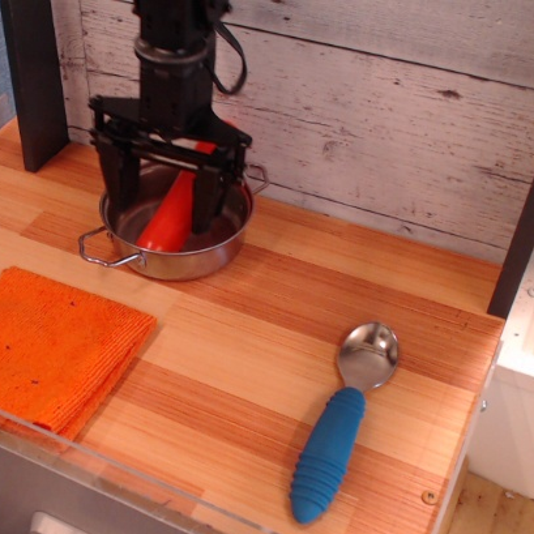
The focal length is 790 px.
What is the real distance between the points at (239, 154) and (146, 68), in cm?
7.1
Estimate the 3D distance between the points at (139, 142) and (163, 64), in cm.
6.6
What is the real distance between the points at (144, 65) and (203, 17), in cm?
4.1
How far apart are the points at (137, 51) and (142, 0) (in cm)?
2.6
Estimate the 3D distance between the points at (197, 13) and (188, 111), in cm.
5.4
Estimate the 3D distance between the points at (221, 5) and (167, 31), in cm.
3.4
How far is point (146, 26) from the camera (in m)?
0.42
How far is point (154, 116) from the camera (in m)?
0.45
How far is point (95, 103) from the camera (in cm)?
47.3
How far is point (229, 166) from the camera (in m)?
0.46
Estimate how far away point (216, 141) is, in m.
0.45
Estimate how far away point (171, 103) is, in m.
0.44
